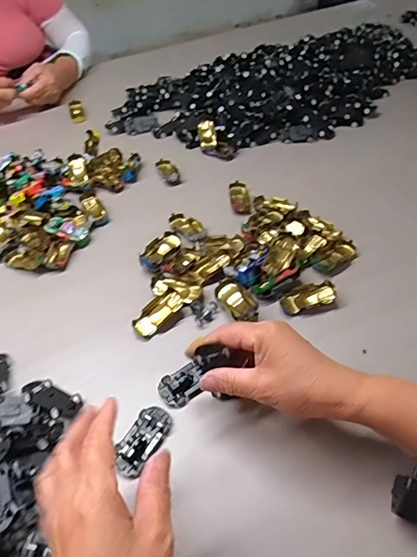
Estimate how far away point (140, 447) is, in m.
0.379
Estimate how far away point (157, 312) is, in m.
0.476
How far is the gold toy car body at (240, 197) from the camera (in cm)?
63.0
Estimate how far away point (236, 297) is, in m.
0.468
